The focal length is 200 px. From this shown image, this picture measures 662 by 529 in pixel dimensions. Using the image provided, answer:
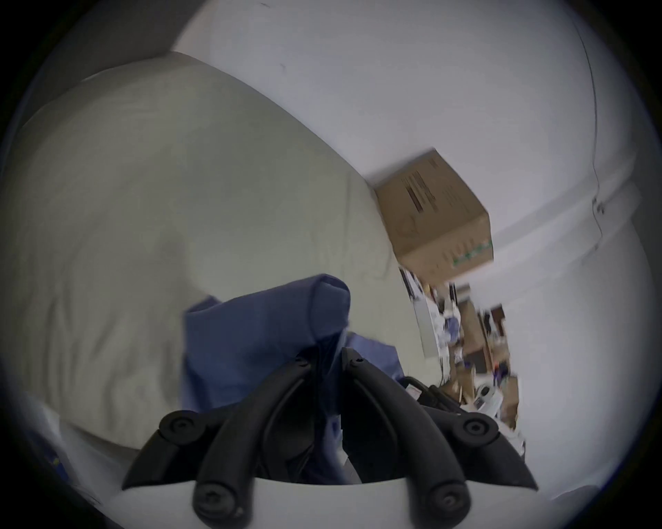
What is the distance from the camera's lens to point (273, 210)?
419mm

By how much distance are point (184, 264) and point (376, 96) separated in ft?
3.52

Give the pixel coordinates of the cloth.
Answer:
[257,340]

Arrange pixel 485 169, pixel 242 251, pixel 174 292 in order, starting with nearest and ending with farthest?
pixel 174 292 < pixel 242 251 < pixel 485 169

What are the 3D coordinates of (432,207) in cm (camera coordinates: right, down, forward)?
(49.8, -28.5, 85.8)

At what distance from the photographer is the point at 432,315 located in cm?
79.7

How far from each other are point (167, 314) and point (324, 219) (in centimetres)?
46.7

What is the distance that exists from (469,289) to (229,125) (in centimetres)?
322.3

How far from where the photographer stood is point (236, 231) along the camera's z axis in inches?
12.71

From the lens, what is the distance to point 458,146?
0.93 m

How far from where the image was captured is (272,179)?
46.3 centimetres

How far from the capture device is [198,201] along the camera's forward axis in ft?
0.91

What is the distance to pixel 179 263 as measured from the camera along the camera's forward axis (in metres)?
0.22

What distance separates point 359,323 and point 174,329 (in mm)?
406

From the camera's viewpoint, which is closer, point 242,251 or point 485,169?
point 242,251

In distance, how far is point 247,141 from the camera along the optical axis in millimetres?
446

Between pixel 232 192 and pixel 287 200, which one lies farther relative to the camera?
pixel 287 200

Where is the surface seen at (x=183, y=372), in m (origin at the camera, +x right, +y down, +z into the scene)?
(-0.179, 0.130, 0.169)
